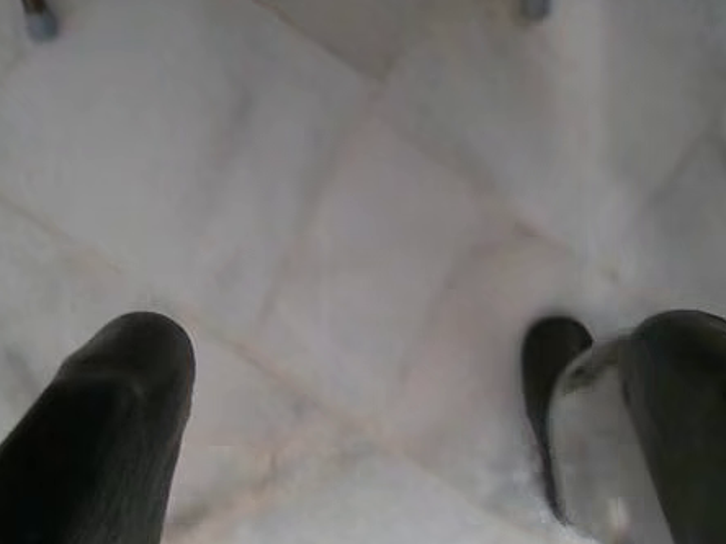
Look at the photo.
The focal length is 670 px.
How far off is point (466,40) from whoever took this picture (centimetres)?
Around 61.6 centimetres.
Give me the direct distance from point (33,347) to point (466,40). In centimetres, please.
I'd say 49.2 centimetres.
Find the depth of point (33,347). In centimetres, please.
61.9 centimetres or so.
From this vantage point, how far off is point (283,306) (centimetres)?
I'd say 61.1 centimetres.
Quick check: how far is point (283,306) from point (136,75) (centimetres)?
About 25.3 centimetres, straight-line.
